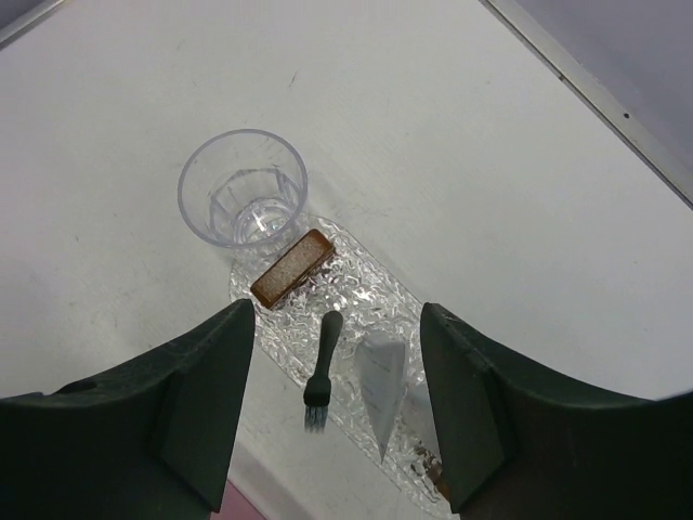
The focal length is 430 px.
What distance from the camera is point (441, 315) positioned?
4.95 inches

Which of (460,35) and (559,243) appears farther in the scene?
(460,35)

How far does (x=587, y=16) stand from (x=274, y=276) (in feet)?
1.199

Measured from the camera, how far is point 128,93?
0.376 meters

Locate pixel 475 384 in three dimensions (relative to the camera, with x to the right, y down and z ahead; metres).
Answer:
(0.027, 0.026, 0.088)

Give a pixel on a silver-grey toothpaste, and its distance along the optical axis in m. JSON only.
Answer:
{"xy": [381, 393], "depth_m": 0.194}

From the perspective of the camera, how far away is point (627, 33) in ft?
1.187

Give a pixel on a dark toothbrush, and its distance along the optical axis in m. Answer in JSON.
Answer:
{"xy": [323, 368], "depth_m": 0.188}

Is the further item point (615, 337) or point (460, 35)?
point (460, 35)

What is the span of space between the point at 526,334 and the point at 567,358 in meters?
0.040

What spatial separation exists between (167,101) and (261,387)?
10.31 inches

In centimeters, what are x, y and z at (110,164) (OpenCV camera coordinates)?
(-20.1, -8.2, 36.5)

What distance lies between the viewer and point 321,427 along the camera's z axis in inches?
13.25

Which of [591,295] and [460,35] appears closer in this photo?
[591,295]

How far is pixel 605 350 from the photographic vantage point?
35.7 centimetres

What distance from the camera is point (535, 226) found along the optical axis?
37.2cm

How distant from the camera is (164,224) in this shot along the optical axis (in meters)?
0.359

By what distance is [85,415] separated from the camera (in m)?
0.052

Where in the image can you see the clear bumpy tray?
(368, 298)

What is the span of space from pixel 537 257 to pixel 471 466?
0.313 meters
